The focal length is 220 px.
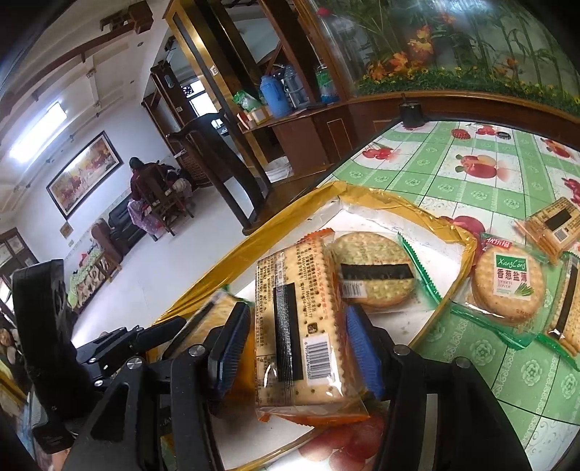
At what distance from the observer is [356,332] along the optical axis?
93 millimetres

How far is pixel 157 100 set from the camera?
301.1 cm

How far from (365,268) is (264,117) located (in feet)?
6.156

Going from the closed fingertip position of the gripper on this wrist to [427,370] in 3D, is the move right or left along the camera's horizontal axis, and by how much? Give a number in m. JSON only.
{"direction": "right", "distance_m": 0.047}

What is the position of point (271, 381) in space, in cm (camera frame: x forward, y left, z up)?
(10.3, 1.3, -7.0)

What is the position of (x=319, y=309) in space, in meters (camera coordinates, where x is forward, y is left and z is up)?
(0.119, -0.013, -0.033)

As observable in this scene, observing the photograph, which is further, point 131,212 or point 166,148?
point 166,148

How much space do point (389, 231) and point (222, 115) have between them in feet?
3.453

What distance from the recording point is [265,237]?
0.248 meters

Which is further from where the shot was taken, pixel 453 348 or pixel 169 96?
pixel 169 96

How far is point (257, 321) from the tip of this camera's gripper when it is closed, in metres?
0.026

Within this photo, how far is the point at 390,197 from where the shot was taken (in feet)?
0.680

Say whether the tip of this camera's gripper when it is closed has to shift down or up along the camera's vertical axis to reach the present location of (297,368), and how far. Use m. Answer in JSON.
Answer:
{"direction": "down", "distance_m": 0.024}

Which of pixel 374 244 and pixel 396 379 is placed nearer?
pixel 396 379

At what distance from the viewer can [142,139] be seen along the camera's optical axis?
3462 mm

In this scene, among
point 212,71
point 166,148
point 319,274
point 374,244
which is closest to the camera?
point 319,274

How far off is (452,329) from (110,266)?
14.632 ft

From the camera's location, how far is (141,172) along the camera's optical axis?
2.178 m

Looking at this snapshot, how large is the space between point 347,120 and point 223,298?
4.573 ft

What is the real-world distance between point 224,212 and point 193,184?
5.929ft

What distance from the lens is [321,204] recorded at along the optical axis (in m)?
0.265

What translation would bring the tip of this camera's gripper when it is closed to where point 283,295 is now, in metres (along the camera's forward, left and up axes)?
(0.006, 0.009, 0.008)

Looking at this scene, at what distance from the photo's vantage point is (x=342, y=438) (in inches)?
4.22

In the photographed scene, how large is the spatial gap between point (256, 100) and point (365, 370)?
6.698ft

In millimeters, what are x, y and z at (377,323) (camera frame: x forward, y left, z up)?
(161, -65, -58)

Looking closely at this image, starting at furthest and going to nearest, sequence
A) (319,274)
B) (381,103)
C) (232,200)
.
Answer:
1. (381,103)
2. (232,200)
3. (319,274)

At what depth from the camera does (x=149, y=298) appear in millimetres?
1881
